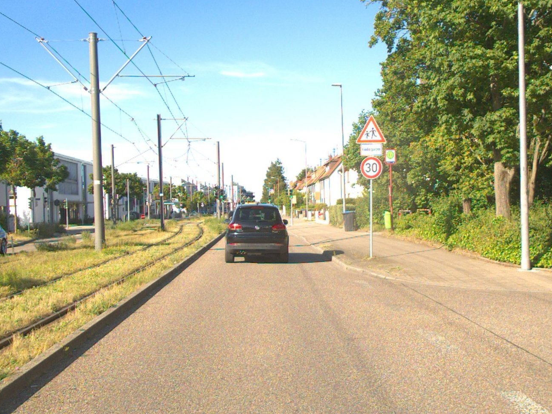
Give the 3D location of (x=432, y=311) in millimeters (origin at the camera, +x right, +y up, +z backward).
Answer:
(2357, -1509, -10380)

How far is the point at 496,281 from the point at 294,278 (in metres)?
4.29

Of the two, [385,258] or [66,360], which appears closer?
[66,360]

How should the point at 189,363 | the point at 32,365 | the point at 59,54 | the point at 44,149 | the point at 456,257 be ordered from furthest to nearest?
the point at 44,149
the point at 59,54
the point at 456,257
the point at 189,363
the point at 32,365

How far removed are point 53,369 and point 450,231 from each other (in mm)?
16555

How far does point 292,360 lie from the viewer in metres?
7.14

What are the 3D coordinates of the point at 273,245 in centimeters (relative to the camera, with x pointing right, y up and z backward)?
(-5, -102, -1898)

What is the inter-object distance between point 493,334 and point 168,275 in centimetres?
850

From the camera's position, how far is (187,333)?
8713 mm

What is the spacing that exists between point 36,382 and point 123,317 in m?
3.84

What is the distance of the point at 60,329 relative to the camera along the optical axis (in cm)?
865

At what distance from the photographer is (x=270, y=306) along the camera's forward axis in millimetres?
10998

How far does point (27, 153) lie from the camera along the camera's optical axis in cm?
4835

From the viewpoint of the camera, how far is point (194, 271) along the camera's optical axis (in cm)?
1732

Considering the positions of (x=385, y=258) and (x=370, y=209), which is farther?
(x=370, y=209)

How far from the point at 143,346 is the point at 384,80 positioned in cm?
1798

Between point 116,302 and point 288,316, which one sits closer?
point 288,316

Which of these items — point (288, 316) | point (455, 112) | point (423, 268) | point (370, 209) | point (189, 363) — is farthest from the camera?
point (370, 209)

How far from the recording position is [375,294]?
1245 centimetres

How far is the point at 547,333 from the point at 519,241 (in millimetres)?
8931

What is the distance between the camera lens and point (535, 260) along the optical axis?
15614 millimetres

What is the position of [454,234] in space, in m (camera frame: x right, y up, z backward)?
(5.43, -0.79, -20.96)

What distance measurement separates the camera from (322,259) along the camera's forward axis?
2153cm
